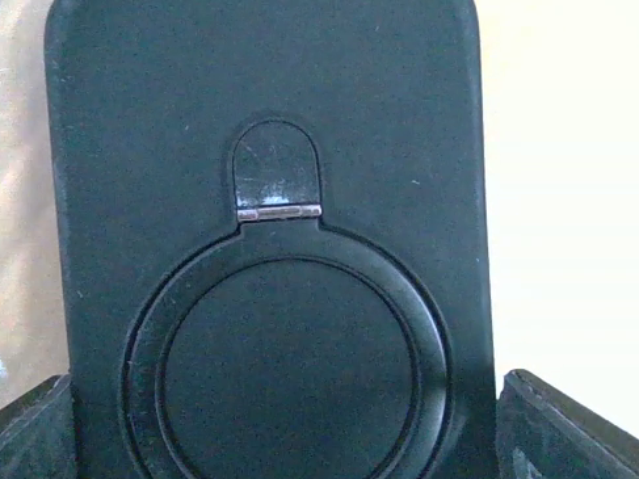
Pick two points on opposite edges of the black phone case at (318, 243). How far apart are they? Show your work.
True size: about 7.4 cm
Endpoints: (62, 256), (486, 236)
Apparent size = sqrt((486 - 62)^2 + (256 - 236)^2) = 424 px
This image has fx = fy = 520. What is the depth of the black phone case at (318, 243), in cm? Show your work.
Distance from the camera = focal length * true size / apparent size = 520 * 7.4 / 424 = 9.1 cm
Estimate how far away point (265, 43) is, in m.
0.09
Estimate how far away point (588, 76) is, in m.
0.10
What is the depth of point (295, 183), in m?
0.09
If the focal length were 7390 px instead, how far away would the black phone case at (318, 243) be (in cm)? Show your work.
Distance from the camera = focal length * true size / apparent size = 7390 * 7.4 / 424 = 129.0 cm
